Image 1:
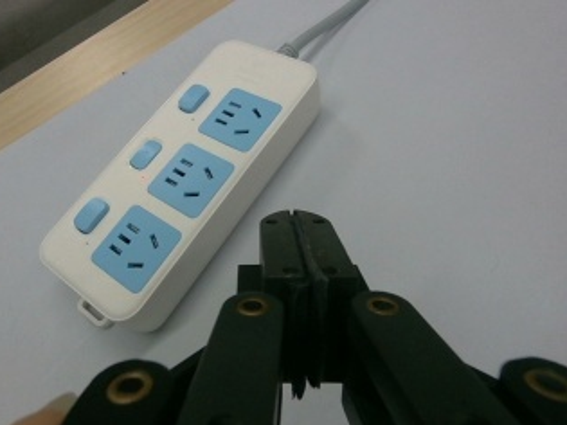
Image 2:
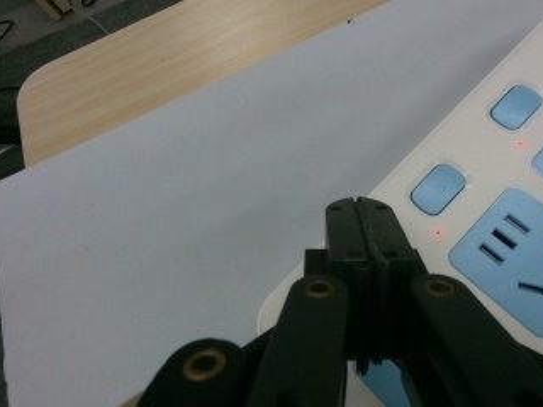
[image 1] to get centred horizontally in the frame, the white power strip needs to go right.
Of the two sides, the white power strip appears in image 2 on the right.
